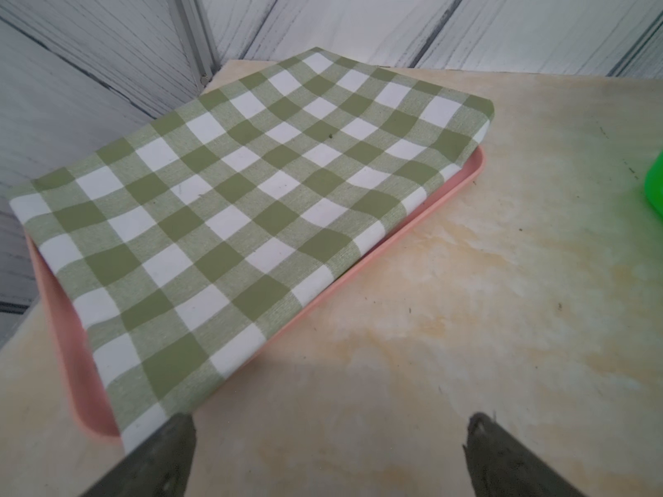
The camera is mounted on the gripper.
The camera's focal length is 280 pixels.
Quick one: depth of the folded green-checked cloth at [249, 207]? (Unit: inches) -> 7 in.
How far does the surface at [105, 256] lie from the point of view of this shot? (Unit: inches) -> 6 in.
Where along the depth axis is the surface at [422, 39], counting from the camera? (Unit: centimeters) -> 32 cm.
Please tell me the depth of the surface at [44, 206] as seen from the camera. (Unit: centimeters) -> 17 cm.
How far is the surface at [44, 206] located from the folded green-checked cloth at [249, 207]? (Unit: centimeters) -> 13 cm.
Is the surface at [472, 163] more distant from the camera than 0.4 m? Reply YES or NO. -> NO.
